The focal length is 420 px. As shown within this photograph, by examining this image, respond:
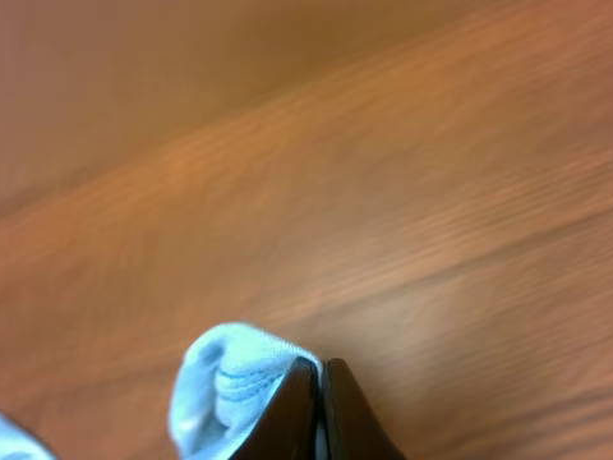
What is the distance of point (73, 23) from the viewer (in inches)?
14.44

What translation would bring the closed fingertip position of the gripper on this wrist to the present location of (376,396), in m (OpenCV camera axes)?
(0.036, 0.057, 0.132)

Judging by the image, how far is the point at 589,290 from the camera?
8.57 inches

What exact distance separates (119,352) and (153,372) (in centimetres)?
3.0

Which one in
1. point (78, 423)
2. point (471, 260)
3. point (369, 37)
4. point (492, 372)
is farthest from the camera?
point (369, 37)

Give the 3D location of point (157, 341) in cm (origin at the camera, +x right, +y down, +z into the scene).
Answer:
(-9.6, 7.2, 27.0)

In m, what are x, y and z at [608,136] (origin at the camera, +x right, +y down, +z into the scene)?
(0.181, -0.056, 0.240)

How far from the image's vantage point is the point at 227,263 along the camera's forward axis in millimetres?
275

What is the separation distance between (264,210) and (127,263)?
106 millimetres

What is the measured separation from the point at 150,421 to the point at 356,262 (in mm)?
159

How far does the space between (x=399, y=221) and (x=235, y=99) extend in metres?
0.158

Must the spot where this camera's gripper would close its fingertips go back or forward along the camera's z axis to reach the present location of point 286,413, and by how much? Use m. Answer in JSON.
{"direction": "back", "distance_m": 0.029}

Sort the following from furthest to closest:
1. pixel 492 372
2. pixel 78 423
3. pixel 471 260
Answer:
pixel 78 423 → pixel 471 260 → pixel 492 372

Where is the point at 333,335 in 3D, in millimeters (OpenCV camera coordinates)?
(16, 62, 243)

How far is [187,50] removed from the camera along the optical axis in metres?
0.343

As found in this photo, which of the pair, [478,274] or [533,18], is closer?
[478,274]

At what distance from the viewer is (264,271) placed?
26.7 cm

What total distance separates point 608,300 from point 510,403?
76mm

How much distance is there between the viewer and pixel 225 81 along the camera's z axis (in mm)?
325

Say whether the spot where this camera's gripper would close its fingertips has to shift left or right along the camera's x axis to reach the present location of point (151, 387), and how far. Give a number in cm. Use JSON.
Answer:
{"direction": "left", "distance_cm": 9.9}

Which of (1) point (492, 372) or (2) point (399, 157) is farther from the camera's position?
(2) point (399, 157)

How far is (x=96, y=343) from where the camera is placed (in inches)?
11.02

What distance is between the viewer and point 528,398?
8.24 inches

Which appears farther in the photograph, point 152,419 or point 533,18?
point 533,18

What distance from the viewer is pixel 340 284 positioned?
252mm

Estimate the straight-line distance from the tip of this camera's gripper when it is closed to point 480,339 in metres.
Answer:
0.161

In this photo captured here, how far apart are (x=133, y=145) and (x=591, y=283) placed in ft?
1.059
